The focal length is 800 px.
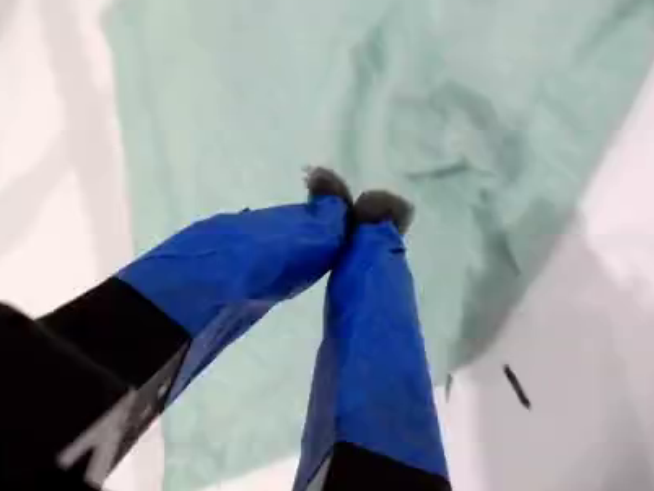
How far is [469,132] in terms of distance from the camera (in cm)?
29.6

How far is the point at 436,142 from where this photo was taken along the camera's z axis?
0.999 feet

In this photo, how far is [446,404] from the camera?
29.1 cm

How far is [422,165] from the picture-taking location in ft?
1.010
